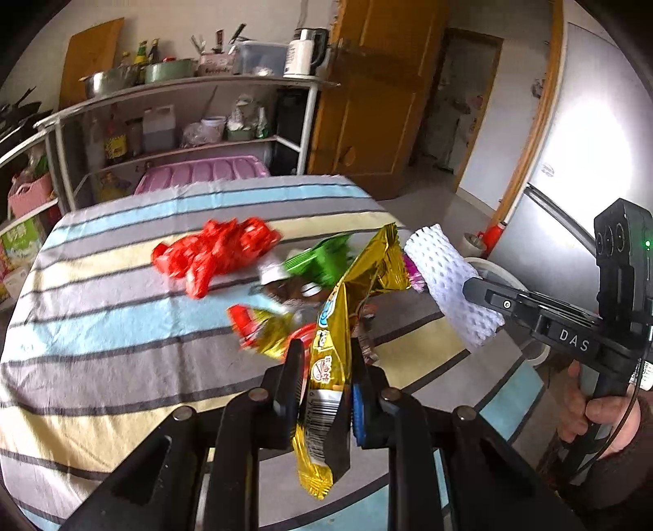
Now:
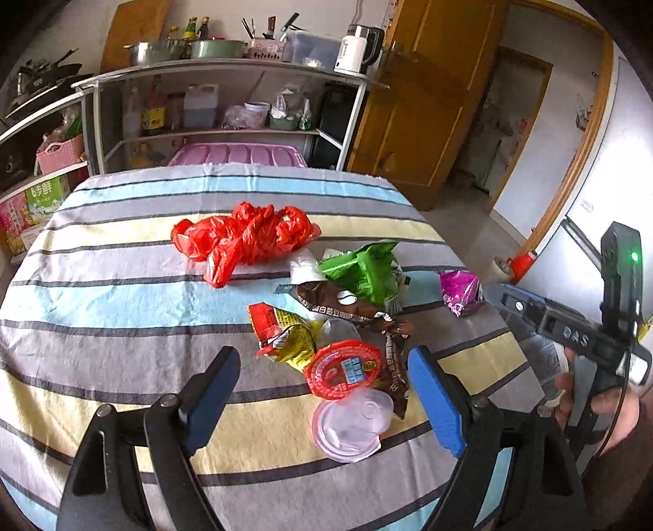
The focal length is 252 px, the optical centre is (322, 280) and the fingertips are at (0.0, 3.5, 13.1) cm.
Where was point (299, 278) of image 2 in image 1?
[268, 279]
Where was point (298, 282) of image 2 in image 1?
[266, 282]
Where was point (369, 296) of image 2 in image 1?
[331, 285]
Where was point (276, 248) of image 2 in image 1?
[244, 256]
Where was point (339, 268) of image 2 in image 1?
[301, 265]
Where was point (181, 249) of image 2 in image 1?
[161, 270]
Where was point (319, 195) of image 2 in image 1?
[280, 202]
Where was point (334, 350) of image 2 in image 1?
[303, 333]
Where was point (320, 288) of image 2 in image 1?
[287, 284]
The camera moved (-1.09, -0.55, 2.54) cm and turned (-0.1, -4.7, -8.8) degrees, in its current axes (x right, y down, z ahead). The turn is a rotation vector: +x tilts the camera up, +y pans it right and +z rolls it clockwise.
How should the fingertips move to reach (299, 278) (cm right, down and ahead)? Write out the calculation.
Match in image 1: (268, 279)
Lens distortion: small
With the camera's turn undone = (268, 279) rotated by (0.1, 4.7, 8.8) degrees = (290, 272)
Parallax in x = 290 - 299 = -9 px, too small to triangulate
Depth by eye ~ 18.6 cm
Right of the camera = (x - centre x) * depth / focal length = (299 - 322) * 18.6 / 252 = -1.7 cm
Down from the camera = (y - centre y) * depth / focal length = (278 - 280) * 18.6 / 252 = -0.1 cm
Offset = (right, down, depth) - fingertips = (-1.7, -0.1, 18.6) - (0.0, 3.5, 13.1) = (-1.7, -3.6, 5.5) cm
Would closing now pinch that exact spot? no
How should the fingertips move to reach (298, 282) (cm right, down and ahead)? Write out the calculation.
Match in image 1: (266, 282)
Lens distortion: small
With the camera's turn undone = (266, 282) rotated by (0.1, 4.7, 8.8) degrees = (288, 275)
Parallax in x = 288 - 298 = -10 px
Pixels from centre = 288 - 322 = -34 px
Depth = (focal length * move right - pixels from centre * move ahead) / parallax = (252 * (-1.09) - (-34) * 2.54) / (-10) = (-274.68 - (-86.36)) / (-10) = -188.32 / (-10) = 18.8 cm
Right of the camera = (x - centre x) * depth / focal length = (298 - 322) * 18.8 / 252 = -1.8 cm
Down from the camera = (y - centre y) * depth / focal length = (282 - 280) * 18.8 / 252 = 0.1 cm
Offset = (right, down, depth) - fingertips = (-1.8, 0.1, 18.8) - (0.0, 3.5, 13.1) = (-1.8, -3.4, 5.7) cm
Would closing now pinch that exact spot? no
